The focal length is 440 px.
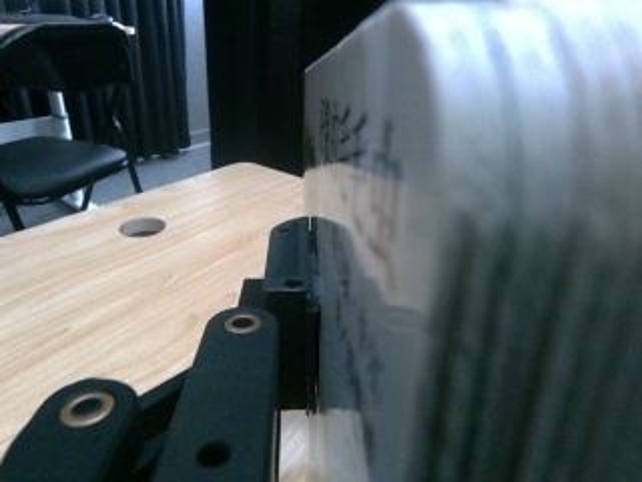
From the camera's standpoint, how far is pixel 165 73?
90.01 inches

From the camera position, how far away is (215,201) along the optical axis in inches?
21.52

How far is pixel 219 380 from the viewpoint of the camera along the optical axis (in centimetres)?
6.5

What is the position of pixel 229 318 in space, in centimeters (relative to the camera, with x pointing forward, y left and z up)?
(8.0, 1.7, -1.4)

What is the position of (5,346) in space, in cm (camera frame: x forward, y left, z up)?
(29.5, 22.5, -7.5)

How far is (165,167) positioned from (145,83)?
44.1 cm

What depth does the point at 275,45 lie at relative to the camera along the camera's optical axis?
1179 millimetres

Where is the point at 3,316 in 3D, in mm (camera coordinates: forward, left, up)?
(323, 248, -59)

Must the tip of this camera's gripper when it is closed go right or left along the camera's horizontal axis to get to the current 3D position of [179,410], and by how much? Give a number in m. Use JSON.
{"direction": "left", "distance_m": 0.023}

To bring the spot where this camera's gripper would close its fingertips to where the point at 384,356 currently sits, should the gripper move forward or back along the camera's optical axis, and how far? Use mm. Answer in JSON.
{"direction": "back", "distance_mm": 58}

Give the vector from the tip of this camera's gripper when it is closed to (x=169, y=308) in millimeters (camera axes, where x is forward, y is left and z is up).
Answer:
(236, 127, -47)

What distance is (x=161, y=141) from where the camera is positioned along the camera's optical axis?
2.41 metres

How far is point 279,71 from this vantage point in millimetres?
1213

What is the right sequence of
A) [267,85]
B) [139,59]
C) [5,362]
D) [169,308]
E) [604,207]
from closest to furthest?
[604,207], [5,362], [169,308], [267,85], [139,59]

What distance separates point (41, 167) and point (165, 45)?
1444 millimetres

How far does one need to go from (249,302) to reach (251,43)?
4.210 feet

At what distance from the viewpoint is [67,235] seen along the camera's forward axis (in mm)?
441

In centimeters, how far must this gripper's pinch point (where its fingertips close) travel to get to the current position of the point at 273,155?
128.0

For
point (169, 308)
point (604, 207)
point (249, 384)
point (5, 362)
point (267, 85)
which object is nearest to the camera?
point (604, 207)

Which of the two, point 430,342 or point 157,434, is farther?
point 157,434

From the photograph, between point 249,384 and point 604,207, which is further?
point 249,384

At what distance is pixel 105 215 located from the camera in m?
0.49

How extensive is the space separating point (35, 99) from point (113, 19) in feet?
1.61

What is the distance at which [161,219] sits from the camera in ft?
1.61

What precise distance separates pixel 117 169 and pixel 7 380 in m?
1.04

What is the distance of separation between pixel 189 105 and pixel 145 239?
230.4cm
